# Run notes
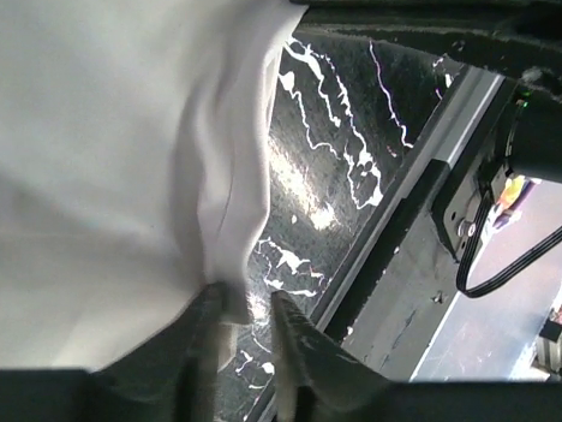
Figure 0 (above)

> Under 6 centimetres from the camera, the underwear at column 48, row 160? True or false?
false
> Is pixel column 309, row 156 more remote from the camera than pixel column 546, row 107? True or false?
false
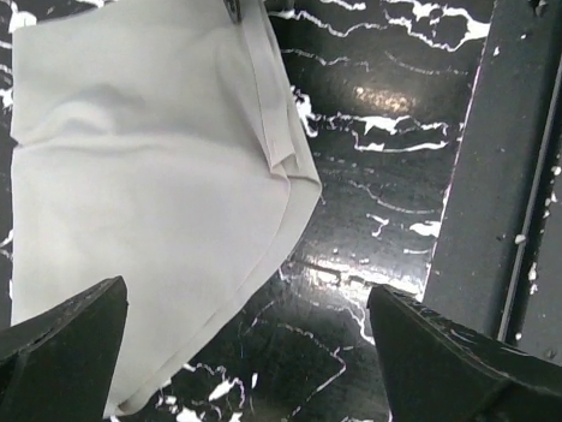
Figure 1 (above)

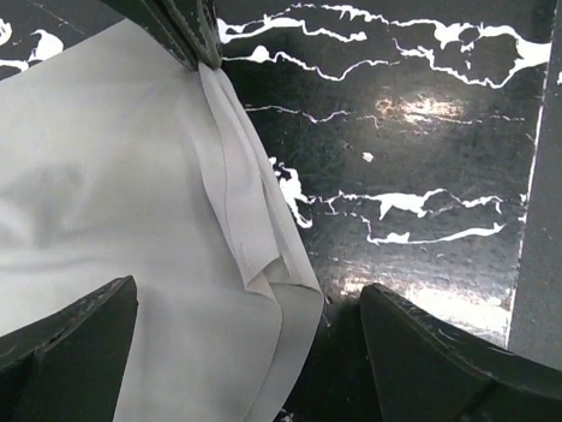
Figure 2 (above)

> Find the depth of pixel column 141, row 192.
18.2 centimetres
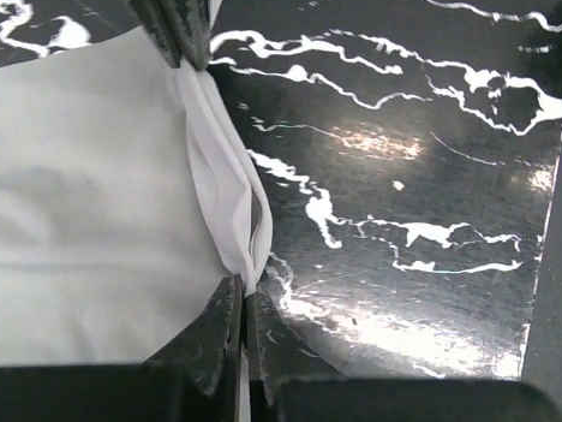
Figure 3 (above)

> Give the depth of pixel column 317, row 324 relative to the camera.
16.3 centimetres
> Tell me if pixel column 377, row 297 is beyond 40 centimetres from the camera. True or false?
false
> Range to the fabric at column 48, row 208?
17.4 centimetres
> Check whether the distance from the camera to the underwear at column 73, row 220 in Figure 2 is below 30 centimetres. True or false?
true
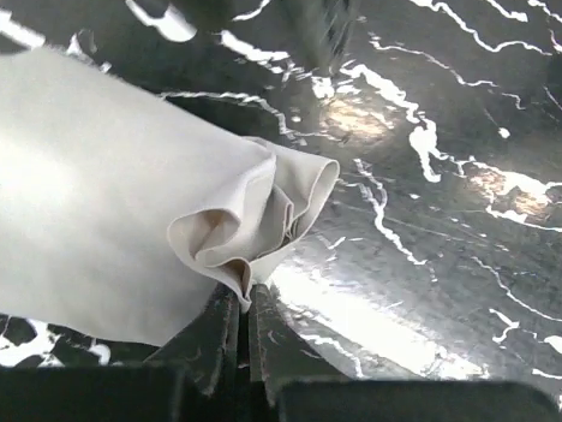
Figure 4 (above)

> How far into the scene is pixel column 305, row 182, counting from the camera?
15.3 centimetres
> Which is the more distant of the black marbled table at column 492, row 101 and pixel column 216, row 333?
the black marbled table at column 492, row 101
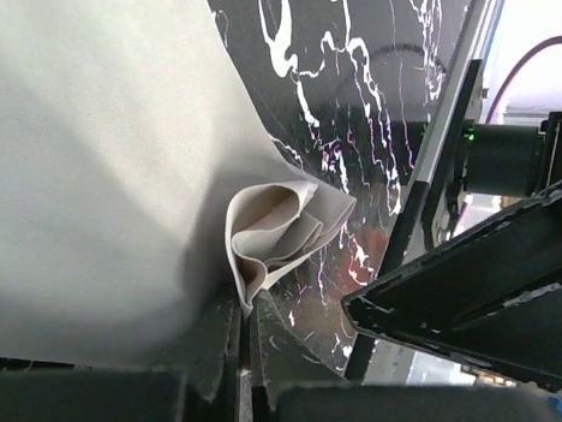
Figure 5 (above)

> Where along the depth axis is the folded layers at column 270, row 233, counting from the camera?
14.3 centimetres
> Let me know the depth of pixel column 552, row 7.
62.8 centimetres
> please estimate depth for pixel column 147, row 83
10.9 centimetres
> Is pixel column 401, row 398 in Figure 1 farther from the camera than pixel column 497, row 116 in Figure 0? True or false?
false
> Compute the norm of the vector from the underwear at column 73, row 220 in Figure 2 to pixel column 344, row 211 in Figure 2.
10.6 centimetres
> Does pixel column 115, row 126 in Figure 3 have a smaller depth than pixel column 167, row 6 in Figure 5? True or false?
false
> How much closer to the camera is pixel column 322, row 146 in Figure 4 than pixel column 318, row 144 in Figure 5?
3.2 centimetres
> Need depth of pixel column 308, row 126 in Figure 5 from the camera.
19.0 centimetres
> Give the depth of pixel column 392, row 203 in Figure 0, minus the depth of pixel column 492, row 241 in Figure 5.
15.6 centimetres
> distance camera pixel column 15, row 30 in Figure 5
8.0 centimetres
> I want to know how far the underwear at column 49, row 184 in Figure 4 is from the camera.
14.7 centimetres
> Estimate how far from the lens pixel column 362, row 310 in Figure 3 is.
16.4 centimetres
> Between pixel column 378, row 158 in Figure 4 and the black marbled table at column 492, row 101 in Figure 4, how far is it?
4.9 centimetres
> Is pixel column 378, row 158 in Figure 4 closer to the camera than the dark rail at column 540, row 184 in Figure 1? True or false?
true
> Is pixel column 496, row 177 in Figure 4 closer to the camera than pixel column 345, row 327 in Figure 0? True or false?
true
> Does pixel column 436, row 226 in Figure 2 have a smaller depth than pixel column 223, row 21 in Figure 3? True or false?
true
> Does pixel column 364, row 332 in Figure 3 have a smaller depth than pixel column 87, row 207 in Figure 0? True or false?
false
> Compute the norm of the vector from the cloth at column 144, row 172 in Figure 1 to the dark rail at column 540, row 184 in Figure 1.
19.7 centimetres
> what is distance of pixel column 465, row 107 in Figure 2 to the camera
16.9 centimetres
